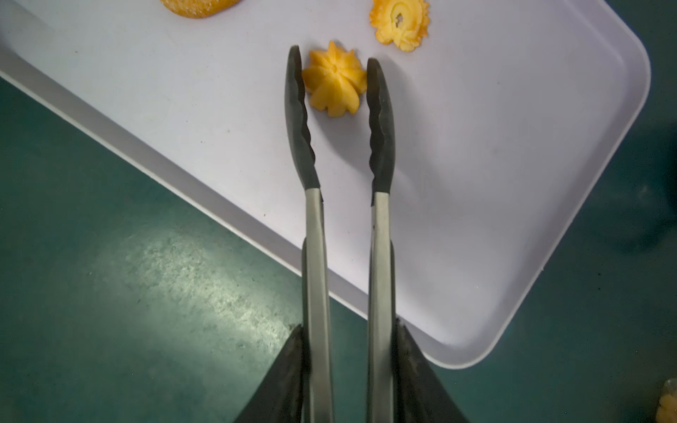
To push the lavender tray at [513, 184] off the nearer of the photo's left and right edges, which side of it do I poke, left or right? left
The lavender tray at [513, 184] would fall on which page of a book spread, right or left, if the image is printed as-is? right
